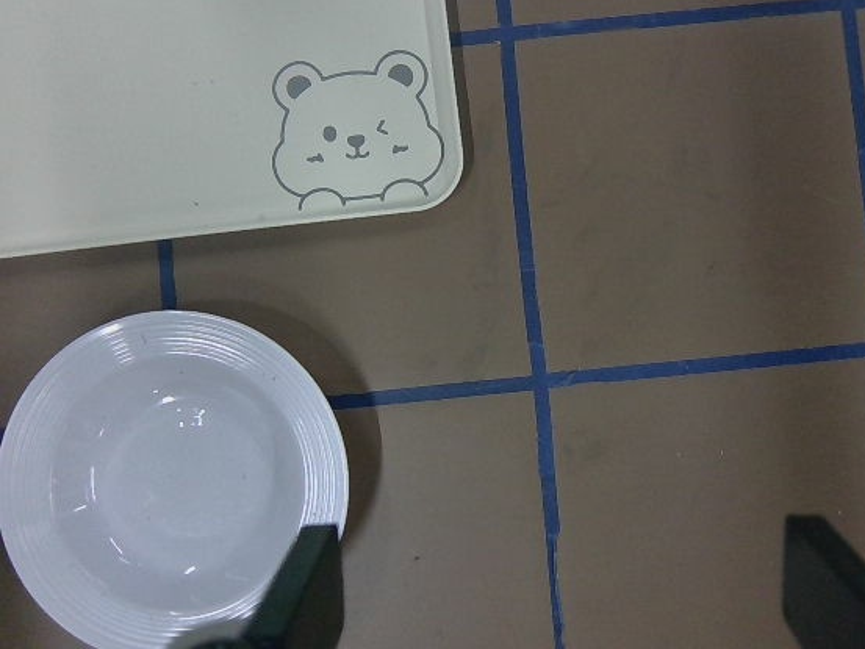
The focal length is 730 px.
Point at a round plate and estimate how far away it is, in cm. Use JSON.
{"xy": [172, 449], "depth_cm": 48.5}
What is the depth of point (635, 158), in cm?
49.6
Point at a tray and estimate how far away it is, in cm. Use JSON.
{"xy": [224, 63], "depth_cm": 49.3}
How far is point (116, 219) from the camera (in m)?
0.491
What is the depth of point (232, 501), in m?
0.485
